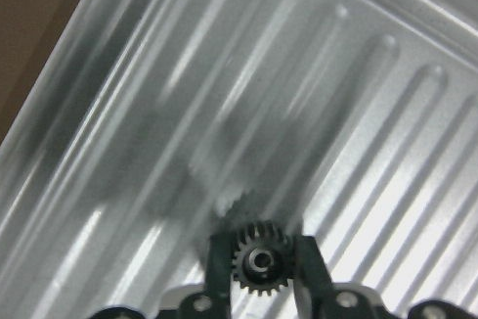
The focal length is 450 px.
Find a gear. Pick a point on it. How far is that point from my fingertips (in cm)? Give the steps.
Where the fingertips would meet: pixel (261, 264), depth ≈ 16.0 cm
Gear: pixel (263, 250), depth ≈ 14.6 cm
Forward = object depth - fingertip depth = 14.6 - 16.0 = -1.4 cm
Right of the fingertips ≈ 0.0 cm
Down from the fingertips ≈ -1.0 cm
Straight-line distance = sqrt(forward^2 + right^2 + down^2) = sqrt((-1.4)^2 + 0.0^2 + (-1.0)^2) = 1.7 cm
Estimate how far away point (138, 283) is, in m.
0.155
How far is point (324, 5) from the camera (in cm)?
14.9
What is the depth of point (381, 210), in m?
0.157
